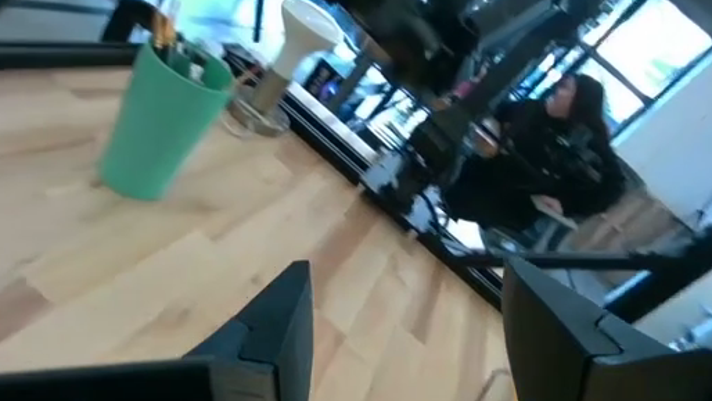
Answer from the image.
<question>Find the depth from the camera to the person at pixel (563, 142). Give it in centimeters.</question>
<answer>About 191.1 centimeters.</answer>
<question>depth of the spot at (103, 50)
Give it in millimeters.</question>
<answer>About 525 millimeters.</answer>
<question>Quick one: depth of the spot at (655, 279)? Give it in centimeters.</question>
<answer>About 62.5 centimeters.</answer>
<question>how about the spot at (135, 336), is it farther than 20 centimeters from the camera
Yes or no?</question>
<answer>Yes.</answer>
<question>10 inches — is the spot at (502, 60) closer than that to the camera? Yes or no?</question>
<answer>No.</answer>
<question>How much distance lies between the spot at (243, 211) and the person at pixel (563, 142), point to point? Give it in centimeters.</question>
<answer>About 176.1 centimeters.</answer>
